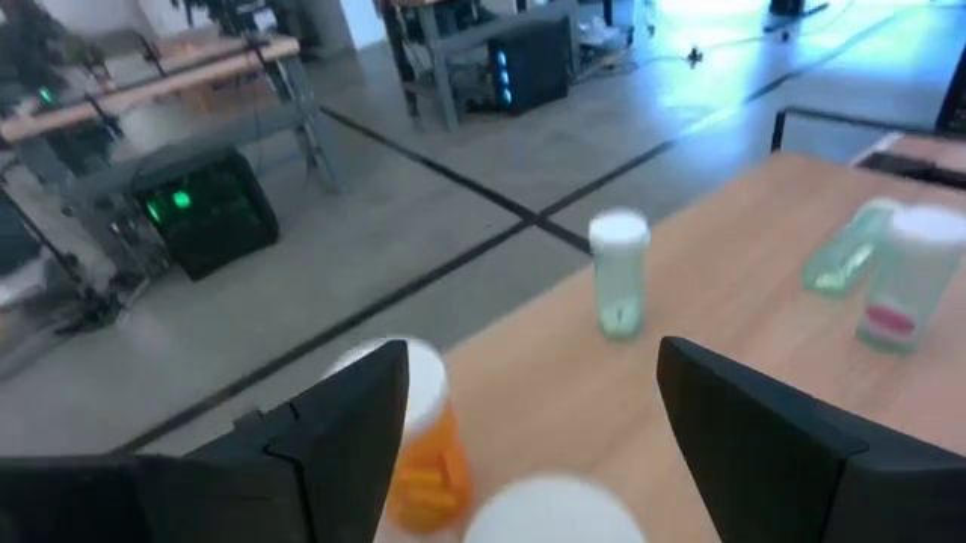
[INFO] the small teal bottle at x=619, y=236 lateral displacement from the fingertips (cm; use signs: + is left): -4.8
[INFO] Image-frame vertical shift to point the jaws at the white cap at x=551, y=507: down
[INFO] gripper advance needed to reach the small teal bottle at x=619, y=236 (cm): 11.6
